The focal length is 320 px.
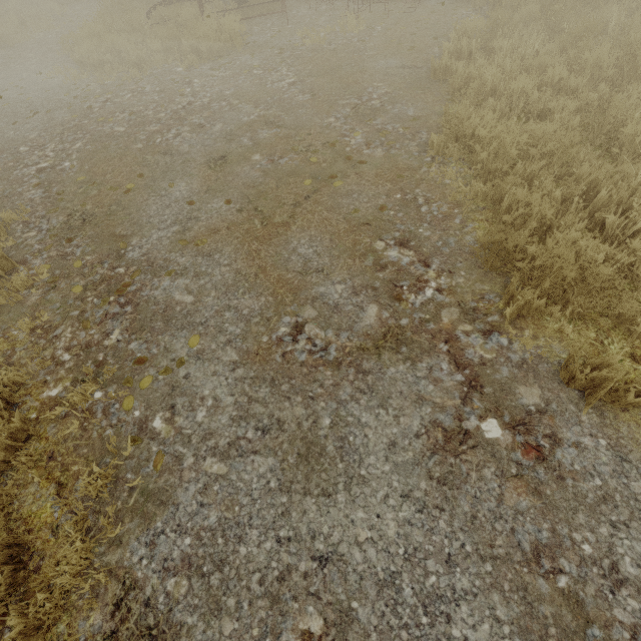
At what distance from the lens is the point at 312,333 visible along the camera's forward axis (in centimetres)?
319

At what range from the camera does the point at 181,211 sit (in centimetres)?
455

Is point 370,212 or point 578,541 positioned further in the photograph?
point 370,212

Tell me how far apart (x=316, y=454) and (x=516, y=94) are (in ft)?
19.2

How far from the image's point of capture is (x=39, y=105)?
745 centimetres

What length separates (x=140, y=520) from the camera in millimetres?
2418

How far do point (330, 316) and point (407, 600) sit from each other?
224cm

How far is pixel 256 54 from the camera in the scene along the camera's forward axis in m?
7.84

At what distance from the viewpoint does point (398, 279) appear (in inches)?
136

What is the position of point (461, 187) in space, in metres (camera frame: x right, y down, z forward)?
(1.82, -1.71, 4.14)

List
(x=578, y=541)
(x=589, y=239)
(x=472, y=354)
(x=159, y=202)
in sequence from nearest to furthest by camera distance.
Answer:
(x=578, y=541) < (x=472, y=354) < (x=589, y=239) < (x=159, y=202)

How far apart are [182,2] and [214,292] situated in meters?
12.4

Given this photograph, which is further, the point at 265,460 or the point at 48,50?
the point at 48,50

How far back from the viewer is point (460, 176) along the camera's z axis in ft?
14.2

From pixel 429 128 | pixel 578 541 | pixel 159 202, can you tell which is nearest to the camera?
pixel 578 541

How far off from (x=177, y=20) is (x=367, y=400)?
11738mm

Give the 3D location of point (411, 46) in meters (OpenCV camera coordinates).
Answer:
(2.00, -6.03, 7.06)

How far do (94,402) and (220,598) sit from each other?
2.02 meters

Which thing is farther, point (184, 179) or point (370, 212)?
point (184, 179)

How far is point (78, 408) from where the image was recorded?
118 inches

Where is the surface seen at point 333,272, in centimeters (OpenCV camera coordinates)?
(14, -54, 361)

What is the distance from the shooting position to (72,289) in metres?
3.87

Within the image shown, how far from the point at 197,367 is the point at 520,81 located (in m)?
5.87
